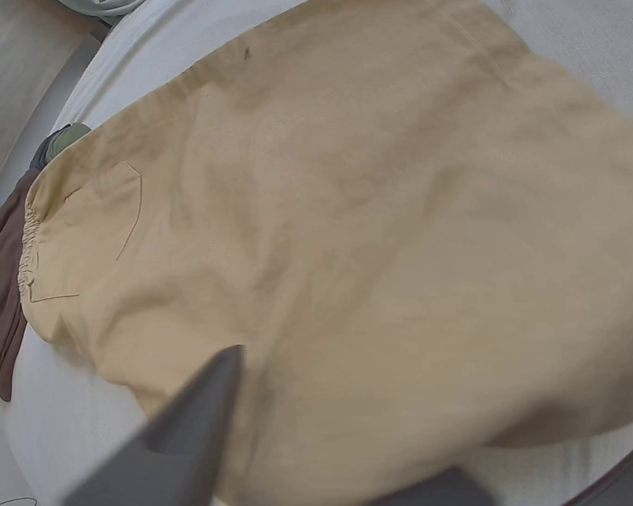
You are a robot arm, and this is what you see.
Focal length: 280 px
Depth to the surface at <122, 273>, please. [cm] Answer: Close to 17.1 centimeters.
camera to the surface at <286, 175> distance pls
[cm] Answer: About 13.9 centimeters from the camera.
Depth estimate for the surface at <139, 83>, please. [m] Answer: 0.306 meters from the camera.
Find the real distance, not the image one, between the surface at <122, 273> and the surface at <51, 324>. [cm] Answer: My estimate is 9.9 centimeters.
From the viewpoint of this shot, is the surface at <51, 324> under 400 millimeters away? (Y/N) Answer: Y.
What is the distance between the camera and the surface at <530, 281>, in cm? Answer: Roughly 8.3 centimeters from the viewpoint.
